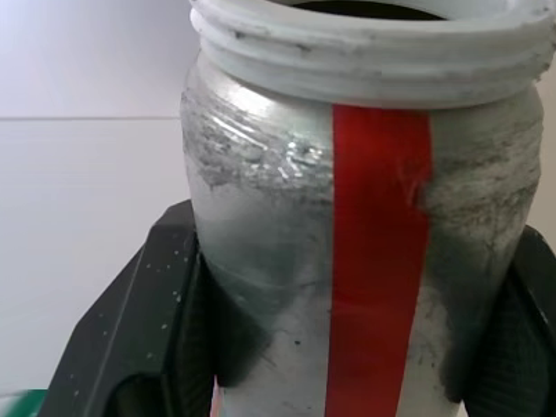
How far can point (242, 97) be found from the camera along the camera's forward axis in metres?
0.058

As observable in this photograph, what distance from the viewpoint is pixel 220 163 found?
6.0cm

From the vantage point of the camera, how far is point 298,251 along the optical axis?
0.059 m

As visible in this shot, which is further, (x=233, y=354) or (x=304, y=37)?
(x=233, y=354)

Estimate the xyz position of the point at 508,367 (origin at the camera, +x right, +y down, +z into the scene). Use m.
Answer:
(0.029, 0.020, 0.069)

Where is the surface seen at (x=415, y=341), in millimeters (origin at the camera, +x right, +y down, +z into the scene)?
(17, 16, 66)

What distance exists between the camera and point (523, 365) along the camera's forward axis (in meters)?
0.065

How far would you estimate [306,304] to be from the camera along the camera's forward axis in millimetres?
63

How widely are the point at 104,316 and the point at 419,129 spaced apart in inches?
1.64

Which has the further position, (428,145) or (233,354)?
(233,354)

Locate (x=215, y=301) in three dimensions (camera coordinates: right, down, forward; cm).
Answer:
(-0.8, 1.2, 7.3)

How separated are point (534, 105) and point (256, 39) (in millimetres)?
33

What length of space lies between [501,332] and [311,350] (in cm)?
2.5

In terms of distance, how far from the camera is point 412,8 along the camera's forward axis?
7.1 cm

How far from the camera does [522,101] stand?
0.194ft

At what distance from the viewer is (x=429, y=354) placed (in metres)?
0.068

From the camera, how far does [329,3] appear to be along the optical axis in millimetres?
73

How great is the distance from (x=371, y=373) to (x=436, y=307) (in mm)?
12

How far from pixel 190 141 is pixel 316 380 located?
3.3 centimetres

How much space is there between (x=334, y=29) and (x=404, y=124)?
0.012 meters
